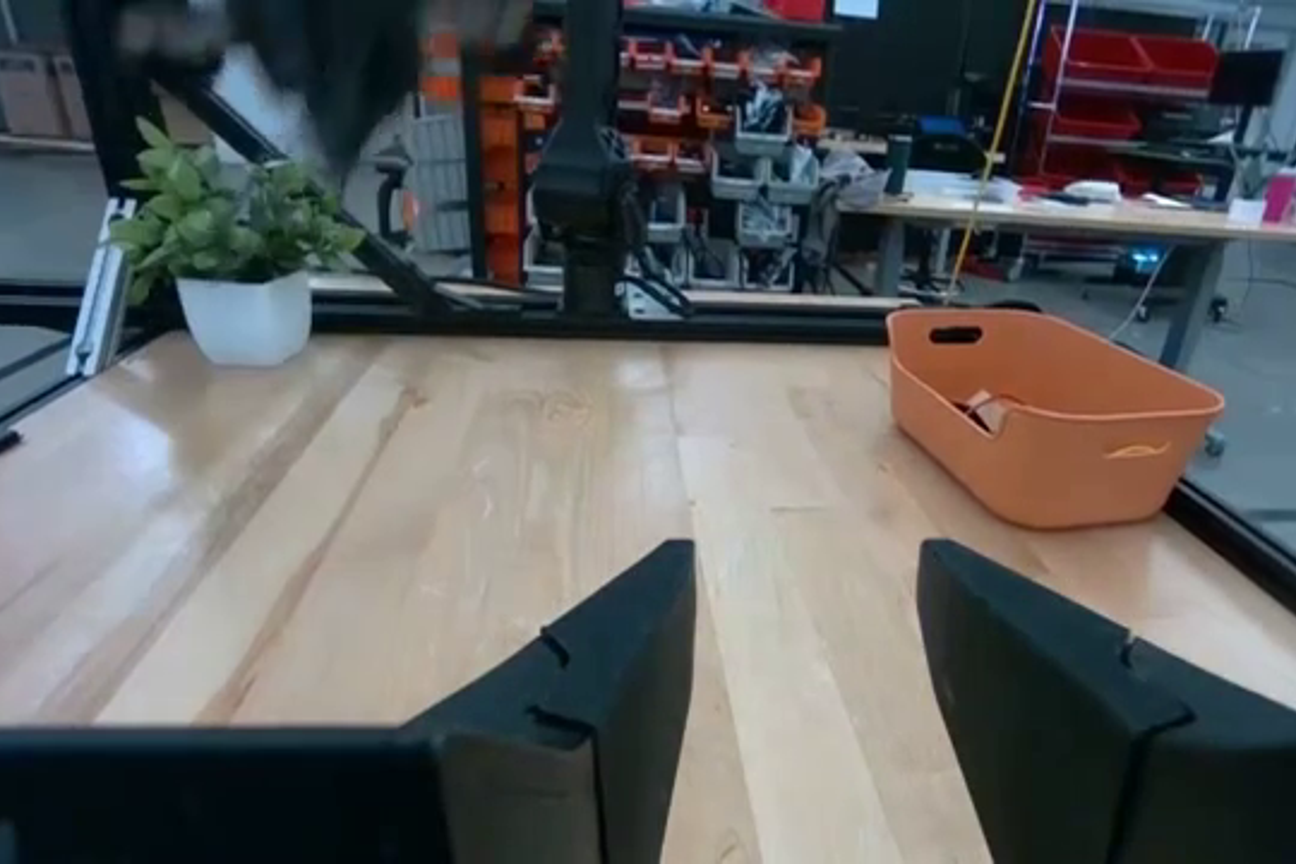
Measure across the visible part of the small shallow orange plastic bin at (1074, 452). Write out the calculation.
True size ≈ 20.3 cm
Opposite edges: (891, 354), (1174, 484)
Size in pixels = √((1174 − 891)² + (484 − 354)²) = 311 px
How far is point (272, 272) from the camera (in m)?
0.56
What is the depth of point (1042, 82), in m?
4.46
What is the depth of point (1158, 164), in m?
4.24
